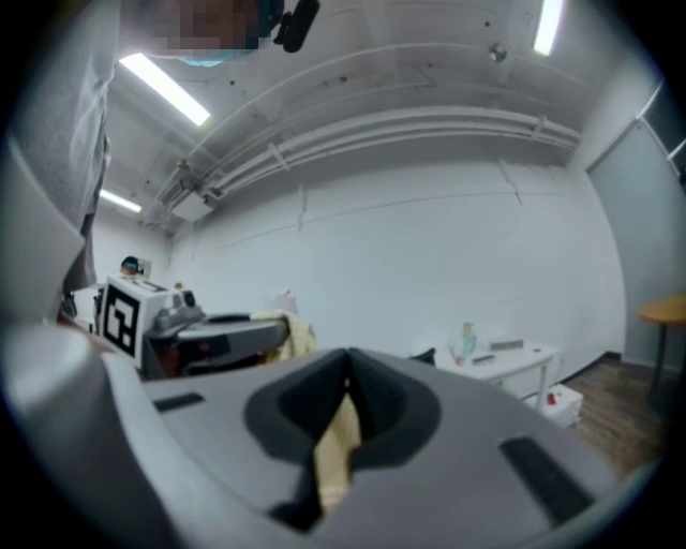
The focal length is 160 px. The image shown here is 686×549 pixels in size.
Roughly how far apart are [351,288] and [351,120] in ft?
5.243

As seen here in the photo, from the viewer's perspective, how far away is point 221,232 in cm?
243.9

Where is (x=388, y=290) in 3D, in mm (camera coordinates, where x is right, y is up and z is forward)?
(352, -186, 1412)

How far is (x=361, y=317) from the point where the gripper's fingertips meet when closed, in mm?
1391

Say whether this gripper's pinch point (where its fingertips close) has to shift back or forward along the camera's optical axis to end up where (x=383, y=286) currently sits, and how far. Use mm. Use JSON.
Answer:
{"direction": "forward", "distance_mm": 1323}

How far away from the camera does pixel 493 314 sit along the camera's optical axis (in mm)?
1099

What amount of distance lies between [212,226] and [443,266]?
387.7cm

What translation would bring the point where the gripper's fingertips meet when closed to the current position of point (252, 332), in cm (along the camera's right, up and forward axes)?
(-8.2, -0.6, 2.4)

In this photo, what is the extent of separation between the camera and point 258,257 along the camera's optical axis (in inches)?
77.16

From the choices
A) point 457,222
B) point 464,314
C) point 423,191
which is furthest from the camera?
point 423,191

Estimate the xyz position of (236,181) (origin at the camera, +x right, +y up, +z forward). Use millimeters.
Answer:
(-1523, 1182, 1763)

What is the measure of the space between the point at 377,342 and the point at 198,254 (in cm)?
364.9

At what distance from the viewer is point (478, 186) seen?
1332 millimetres

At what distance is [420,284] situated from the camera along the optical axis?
1.339m

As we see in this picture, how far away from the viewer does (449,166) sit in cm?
148.6

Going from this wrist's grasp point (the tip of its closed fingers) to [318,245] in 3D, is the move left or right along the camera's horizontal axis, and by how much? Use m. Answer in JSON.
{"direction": "left", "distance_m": 0.318}

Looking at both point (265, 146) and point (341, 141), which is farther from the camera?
point (265, 146)

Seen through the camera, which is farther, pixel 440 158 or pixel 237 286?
pixel 237 286

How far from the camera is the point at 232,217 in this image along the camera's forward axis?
241.6cm

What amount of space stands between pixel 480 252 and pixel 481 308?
1.637 feet

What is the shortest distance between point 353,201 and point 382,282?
96.0 cm

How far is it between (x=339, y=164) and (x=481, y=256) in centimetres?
197.9

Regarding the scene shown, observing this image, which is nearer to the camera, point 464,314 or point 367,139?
point 464,314

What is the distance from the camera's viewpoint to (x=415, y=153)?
1.645 meters

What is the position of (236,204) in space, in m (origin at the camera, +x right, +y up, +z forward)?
(-2.046, 1.179, 2.466)

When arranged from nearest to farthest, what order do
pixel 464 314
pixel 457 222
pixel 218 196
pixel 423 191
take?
pixel 464 314
pixel 457 222
pixel 423 191
pixel 218 196

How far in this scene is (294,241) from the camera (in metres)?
1.821
